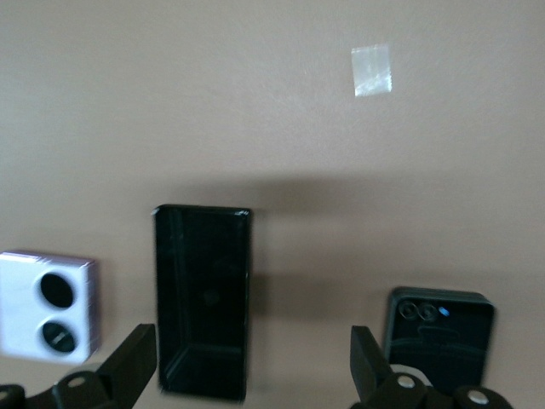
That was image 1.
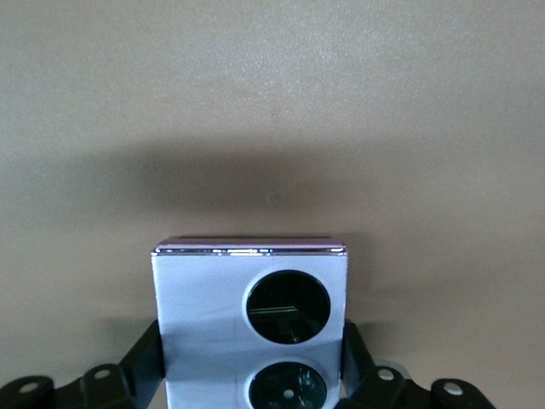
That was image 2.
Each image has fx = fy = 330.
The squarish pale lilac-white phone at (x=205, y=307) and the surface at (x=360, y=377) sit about 0.062 m from each other.
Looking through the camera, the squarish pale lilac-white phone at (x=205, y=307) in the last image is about 0.129 m away.
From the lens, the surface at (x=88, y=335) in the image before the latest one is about 0.266 m away.
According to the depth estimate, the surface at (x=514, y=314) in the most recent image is 0.145 m from the camera.
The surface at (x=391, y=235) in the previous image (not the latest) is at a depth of 0.239 m.
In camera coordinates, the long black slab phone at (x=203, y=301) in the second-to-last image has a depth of 0.242 m.
